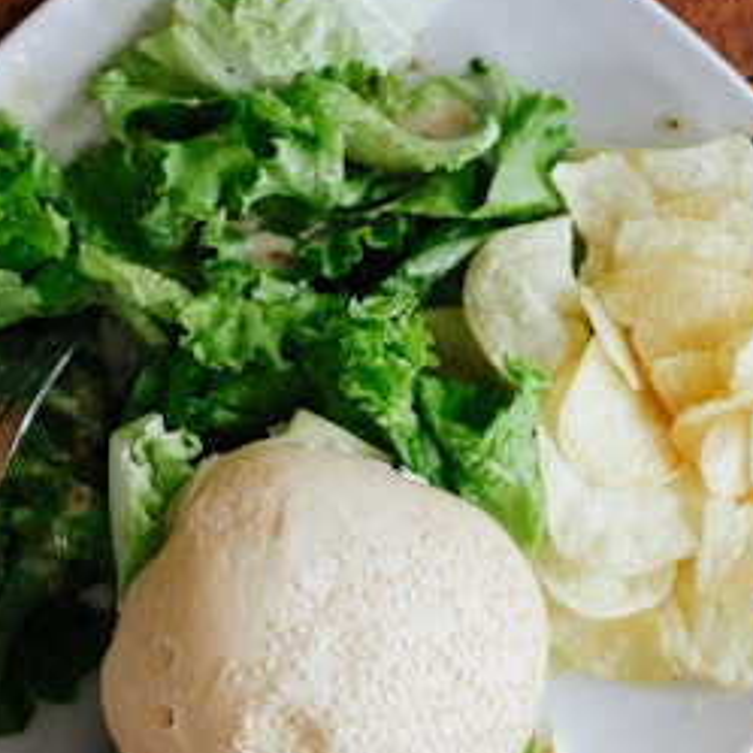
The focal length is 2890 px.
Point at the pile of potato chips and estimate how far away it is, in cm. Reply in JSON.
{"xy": [675, 415], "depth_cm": 66.7}
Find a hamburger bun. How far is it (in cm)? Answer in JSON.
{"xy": [328, 660], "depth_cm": 62.3}
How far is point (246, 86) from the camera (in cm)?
65.9
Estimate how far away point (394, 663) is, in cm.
62.4
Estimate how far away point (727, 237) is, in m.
0.669
